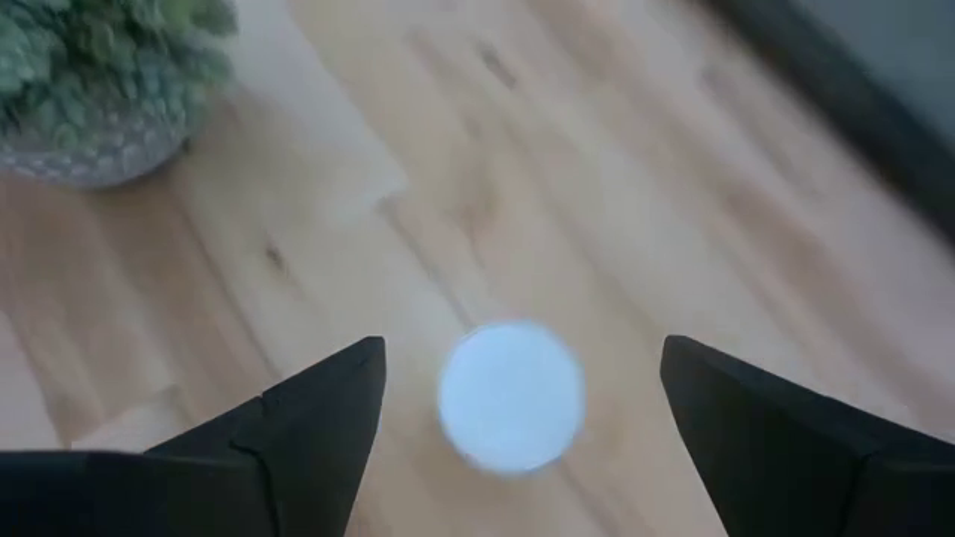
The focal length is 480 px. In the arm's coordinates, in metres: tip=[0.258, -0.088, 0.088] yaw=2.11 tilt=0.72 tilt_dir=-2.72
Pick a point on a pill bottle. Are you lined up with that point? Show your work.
Pill bottle: pixel (509, 397)
Where the gripper would land if lowered straight down: (501, 375)
Error right in the picture ≈ 0.003 m
Error up in the picture ≈ -0.007 m
Picture right, in the arm's axes = (cos(yaw), sin(yaw)) = (cos(2.11), sin(2.11)) = (-0.513, 0.858)
Picture up, in the arm's axes = (-sin(yaw), cos(yaw)) = (-0.858, -0.513)
Move = error right × picture right + error up × picture up = 0.003 × (-0.513, 0.858) + (-0.007) × (-0.858, -0.513) = (0.004, 0.006) m
Goal = tip + move = (0.258, -0.088) + (0.004, 0.006) = (0.262, -0.082) m
Length of the move = √(0.004² + 0.006²) = 0.007 m
Lined up (within 0.02 m)? 0.007 < 0.02, so yes
